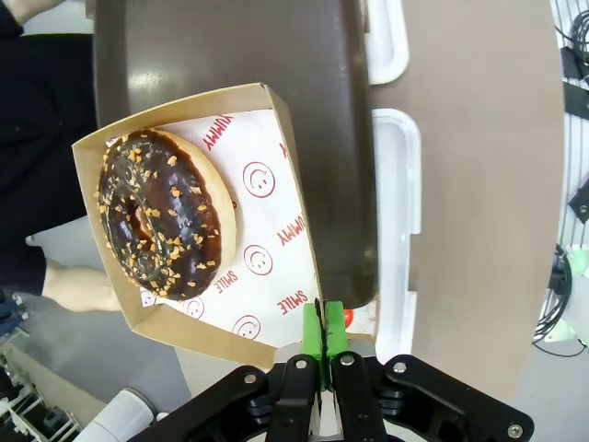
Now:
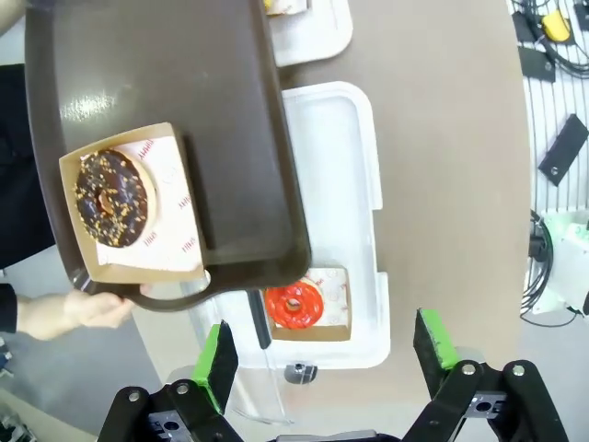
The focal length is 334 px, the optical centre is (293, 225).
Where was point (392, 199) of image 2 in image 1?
[429, 225]
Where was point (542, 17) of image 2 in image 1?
out of view
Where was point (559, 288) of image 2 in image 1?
[572, 321]
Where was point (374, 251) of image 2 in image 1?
[405, 272]
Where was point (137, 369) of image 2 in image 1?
[155, 344]
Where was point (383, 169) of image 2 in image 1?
[423, 196]
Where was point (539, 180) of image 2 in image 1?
[568, 216]
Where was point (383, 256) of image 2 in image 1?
[414, 276]
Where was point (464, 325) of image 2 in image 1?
[478, 347]
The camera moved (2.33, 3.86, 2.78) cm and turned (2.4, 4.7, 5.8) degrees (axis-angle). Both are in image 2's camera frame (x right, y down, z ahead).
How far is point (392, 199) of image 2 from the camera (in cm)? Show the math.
Match in image 1: (429, 225)
Lens distortion: too large to triangulate
Depth ~ 46.8 cm
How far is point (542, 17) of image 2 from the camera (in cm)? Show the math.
Match in image 1: out of view, so can't triangulate
Depth ~ 42.2 cm
